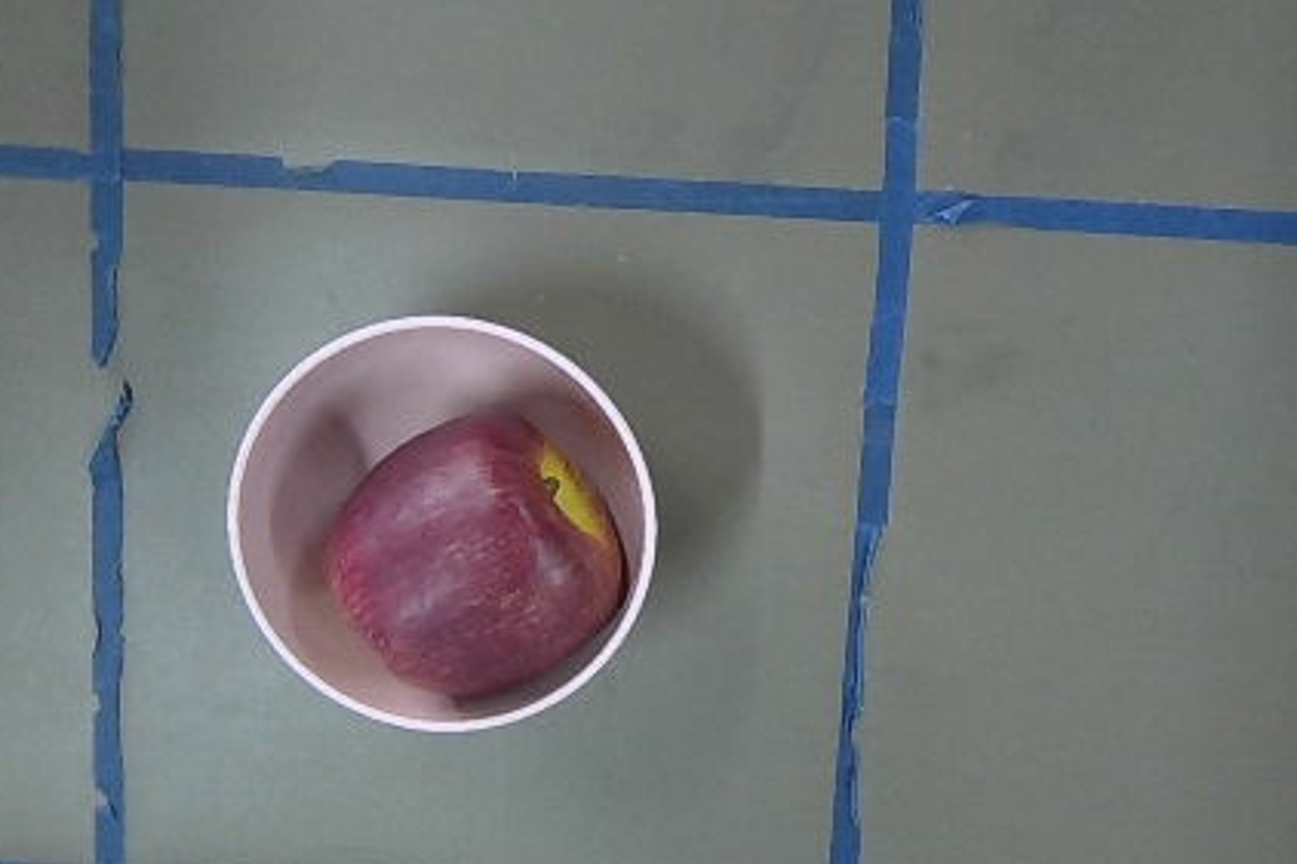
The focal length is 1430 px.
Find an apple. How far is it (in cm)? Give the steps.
Pixel: (474, 548)
Opposite edges: (390, 454), (559, 661)
Apparent size = sqrt((559 - 390)^2 + (661 - 454)^2) = 267 px
True size ≈ 7.5 cm
Depth = focal length * true size / apparent size = 1430 * 7.5 / 267 = 40.2 cm
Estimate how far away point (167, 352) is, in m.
0.44
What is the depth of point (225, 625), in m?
0.46
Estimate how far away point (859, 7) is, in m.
0.43
